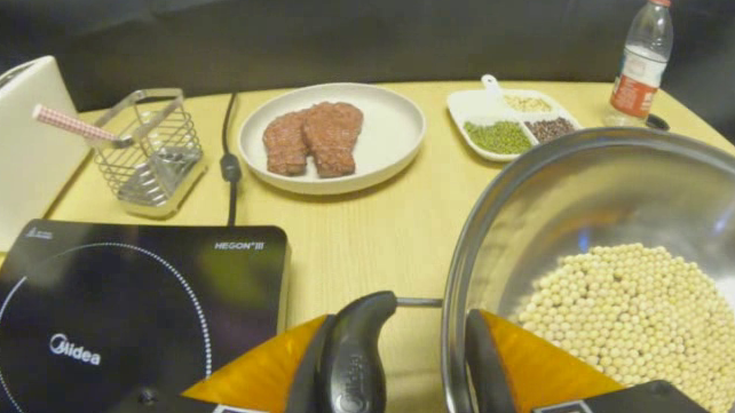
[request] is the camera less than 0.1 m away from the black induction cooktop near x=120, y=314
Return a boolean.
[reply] false
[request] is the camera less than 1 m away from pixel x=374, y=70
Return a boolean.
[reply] true
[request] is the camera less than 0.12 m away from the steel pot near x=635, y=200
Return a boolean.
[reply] false
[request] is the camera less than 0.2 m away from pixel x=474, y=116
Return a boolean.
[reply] false
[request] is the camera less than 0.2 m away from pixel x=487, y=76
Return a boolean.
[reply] false
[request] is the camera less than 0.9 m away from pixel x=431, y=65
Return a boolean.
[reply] true
